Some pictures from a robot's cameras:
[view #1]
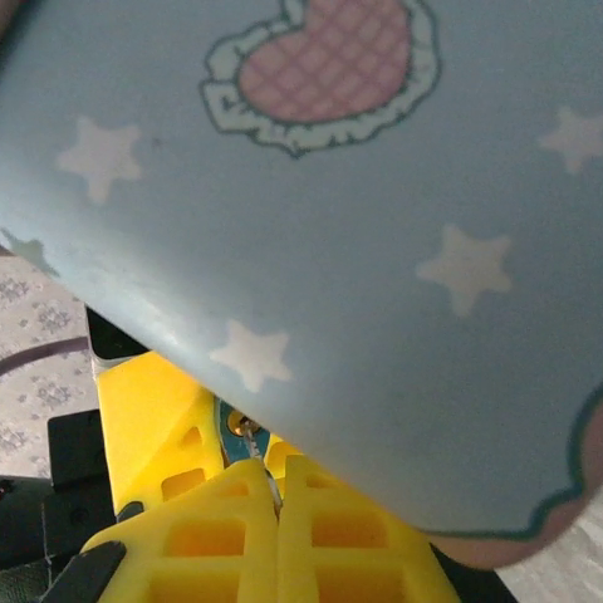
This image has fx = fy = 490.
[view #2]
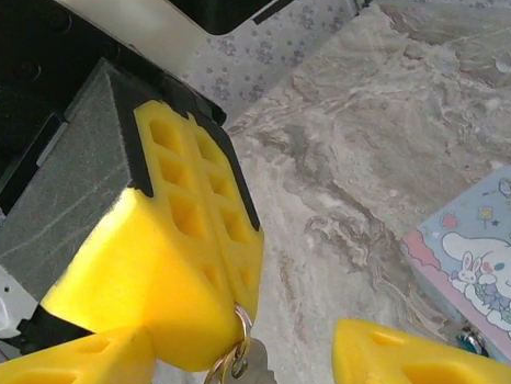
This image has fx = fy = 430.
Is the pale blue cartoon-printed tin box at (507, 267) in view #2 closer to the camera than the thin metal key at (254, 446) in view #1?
no
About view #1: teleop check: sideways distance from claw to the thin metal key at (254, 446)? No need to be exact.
left 5 millimetres
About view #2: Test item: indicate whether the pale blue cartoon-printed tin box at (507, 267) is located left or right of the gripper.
right
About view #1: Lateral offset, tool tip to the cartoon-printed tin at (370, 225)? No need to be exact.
right 7 millimetres
